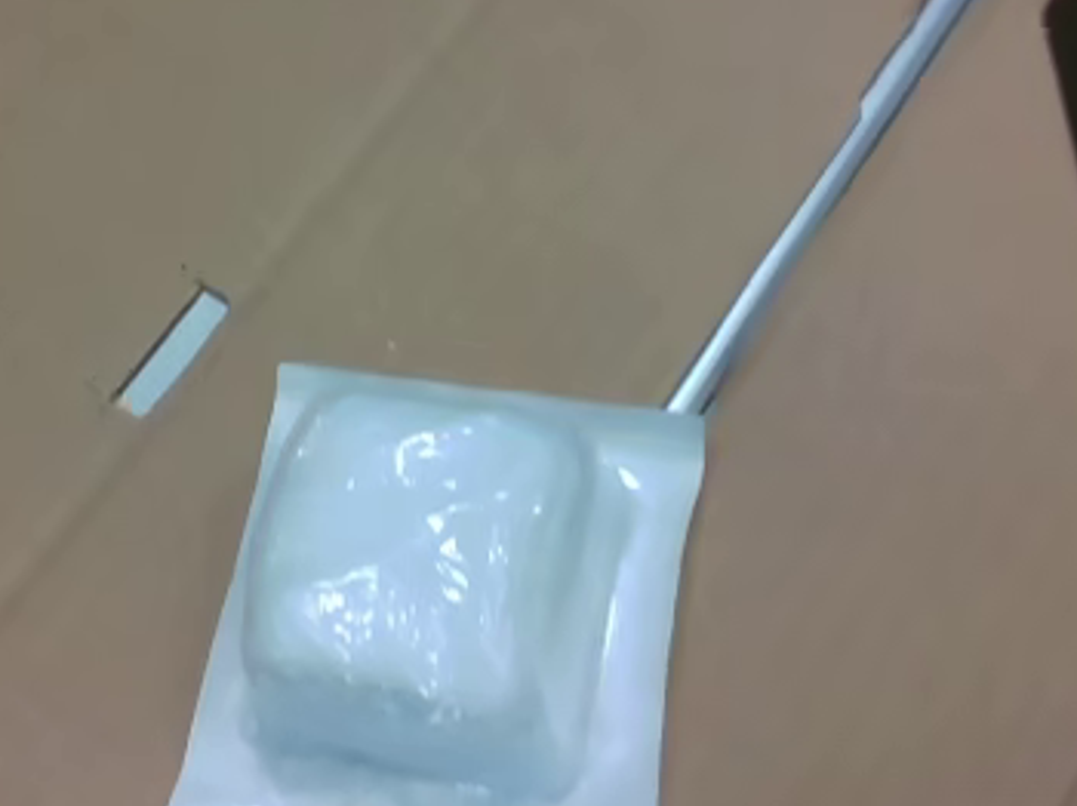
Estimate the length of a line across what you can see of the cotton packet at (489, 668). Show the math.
Real span ≈ 7.2 cm
Endpoints: (217, 633), (663, 691)
Span in pixels = √((663 - 217)² + (691 - 633)²) = 450 px
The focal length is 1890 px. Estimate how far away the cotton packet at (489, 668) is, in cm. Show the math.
Depth = focal length × real span / span in pixels = 1890 × 7.2 / 450 = 30.2 cm
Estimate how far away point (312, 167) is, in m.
0.361
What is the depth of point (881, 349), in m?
0.321
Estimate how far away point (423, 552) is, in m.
0.281
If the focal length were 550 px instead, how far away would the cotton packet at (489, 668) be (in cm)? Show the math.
Depth = focal length × real span / span in pixels = 550 × 7.2 / 450 = 8.8 cm
